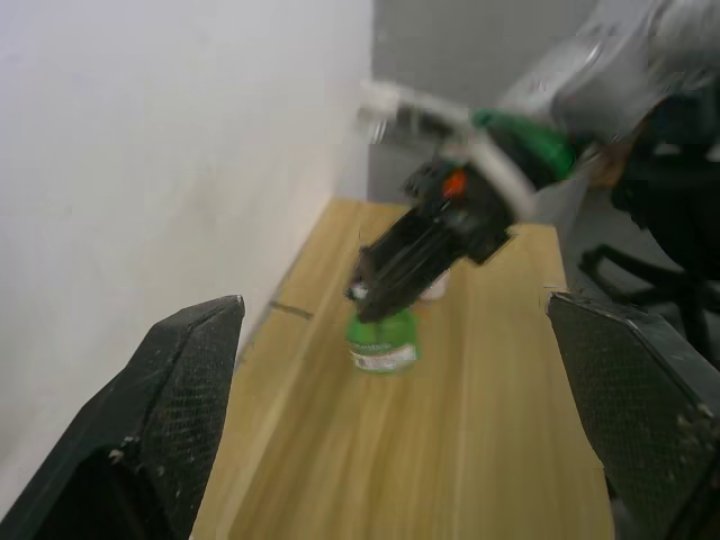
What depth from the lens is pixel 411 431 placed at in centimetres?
32.8

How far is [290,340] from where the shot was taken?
40.8cm

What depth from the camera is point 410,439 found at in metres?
0.323

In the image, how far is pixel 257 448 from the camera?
321 millimetres

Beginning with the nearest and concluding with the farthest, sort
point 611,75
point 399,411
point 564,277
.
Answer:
1. point 611,75
2. point 399,411
3. point 564,277

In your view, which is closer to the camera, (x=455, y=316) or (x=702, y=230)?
(x=455, y=316)

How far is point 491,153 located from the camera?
0.793 ft

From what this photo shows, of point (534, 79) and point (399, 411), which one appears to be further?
point (399, 411)

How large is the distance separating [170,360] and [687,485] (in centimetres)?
7.7

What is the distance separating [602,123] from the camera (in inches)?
9.45

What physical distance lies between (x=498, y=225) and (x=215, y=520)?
0.828ft

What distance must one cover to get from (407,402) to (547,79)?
0.797 feet

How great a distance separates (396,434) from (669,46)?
0.938 ft

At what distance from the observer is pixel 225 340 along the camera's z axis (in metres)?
0.091

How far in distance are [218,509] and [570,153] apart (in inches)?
12.06

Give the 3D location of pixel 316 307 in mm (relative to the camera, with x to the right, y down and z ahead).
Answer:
(-41, 41, 445)

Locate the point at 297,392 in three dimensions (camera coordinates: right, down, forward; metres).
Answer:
(-0.049, 0.102, 0.361)

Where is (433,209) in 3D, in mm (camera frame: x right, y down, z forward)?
(42, -31, 246)

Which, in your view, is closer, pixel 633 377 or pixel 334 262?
pixel 633 377

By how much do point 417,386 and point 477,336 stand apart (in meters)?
0.082

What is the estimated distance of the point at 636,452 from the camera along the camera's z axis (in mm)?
72

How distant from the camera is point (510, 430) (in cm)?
32.7

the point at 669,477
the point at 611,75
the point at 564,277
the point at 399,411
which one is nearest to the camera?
the point at 669,477
